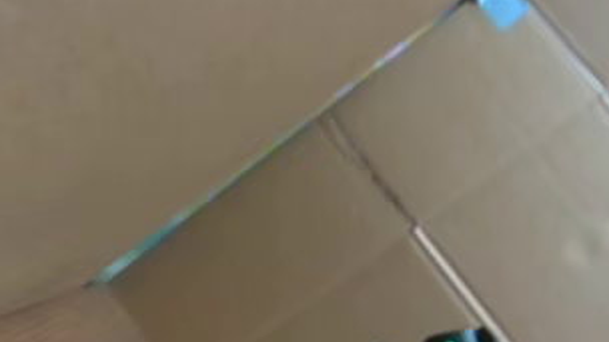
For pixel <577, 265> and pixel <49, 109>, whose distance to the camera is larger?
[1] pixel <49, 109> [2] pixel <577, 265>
2
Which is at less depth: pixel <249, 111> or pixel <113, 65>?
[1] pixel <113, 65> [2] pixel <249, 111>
1
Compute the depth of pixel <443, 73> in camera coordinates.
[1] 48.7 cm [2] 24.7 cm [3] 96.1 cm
3
